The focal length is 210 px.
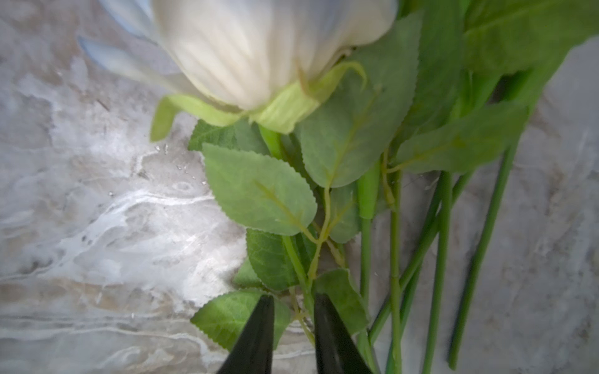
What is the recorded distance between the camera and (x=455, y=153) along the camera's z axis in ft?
0.29

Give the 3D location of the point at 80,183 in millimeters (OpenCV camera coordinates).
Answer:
(-106, -1, 103)

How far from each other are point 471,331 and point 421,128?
163 millimetres

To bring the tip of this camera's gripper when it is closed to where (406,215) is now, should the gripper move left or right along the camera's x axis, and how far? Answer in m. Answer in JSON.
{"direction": "right", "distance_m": 0.071}

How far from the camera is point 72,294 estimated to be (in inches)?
4.37

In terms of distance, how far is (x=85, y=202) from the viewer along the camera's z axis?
0.10 meters

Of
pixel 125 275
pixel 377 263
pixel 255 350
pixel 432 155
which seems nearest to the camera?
pixel 255 350

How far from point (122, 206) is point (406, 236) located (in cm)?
16.5

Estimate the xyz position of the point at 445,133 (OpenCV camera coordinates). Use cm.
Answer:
(6.2, -2.0, 8.6)

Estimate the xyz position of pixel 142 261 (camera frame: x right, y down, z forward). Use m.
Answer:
(-0.083, 0.038, 0.114)

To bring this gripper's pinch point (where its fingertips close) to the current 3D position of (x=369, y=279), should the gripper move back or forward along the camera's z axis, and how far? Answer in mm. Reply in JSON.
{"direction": "forward", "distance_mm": 36}

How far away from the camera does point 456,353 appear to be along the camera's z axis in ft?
0.51

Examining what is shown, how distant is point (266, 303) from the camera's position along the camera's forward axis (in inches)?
3.41

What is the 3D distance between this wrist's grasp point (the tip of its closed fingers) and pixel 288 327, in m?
0.05

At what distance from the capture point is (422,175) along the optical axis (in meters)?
0.13

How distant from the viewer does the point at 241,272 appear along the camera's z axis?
0.399 feet

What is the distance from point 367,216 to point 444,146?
4.4 cm

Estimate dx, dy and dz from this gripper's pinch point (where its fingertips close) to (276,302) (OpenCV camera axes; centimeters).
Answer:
(-1.1, 0.9, 1.9)

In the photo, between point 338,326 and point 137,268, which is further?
point 137,268

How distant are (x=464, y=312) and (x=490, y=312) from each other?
0.086 ft

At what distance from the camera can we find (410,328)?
0.15m

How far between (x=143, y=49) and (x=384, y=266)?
173mm

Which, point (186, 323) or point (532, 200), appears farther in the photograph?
point (532, 200)

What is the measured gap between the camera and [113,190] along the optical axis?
106 millimetres

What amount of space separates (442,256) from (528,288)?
0.09 metres

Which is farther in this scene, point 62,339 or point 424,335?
point 424,335

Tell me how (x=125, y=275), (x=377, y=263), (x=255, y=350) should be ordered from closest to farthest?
(x=255, y=350) < (x=125, y=275) < (x=377, y=263)
